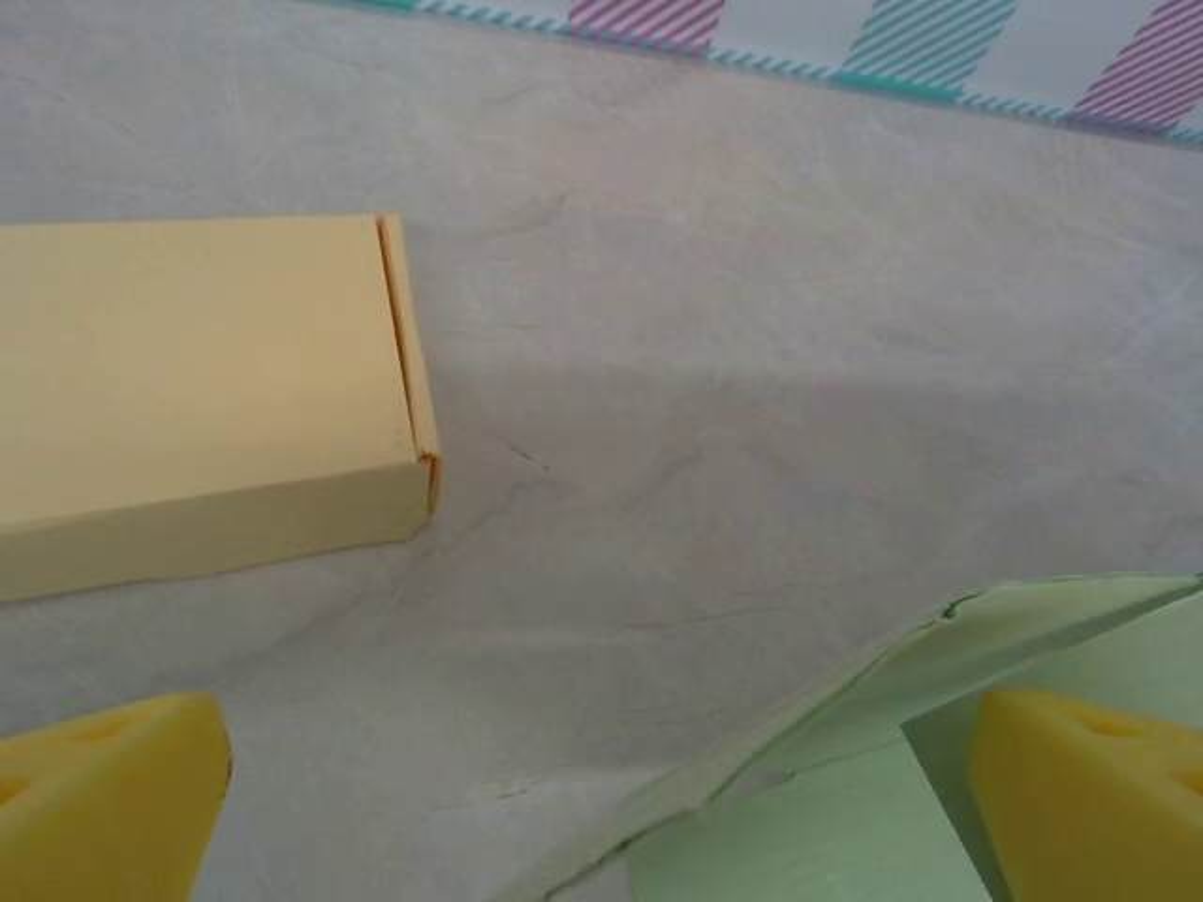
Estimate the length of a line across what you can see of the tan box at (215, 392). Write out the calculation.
Physical size ≈ 11.4 cm
Opposite edges: (210, 220), (221, 569)
Size in the image = √((221 − 210)² + (569 − 220)²) = 349 px
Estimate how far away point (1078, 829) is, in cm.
7.4
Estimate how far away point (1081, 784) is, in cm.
7.3
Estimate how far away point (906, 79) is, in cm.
47.2
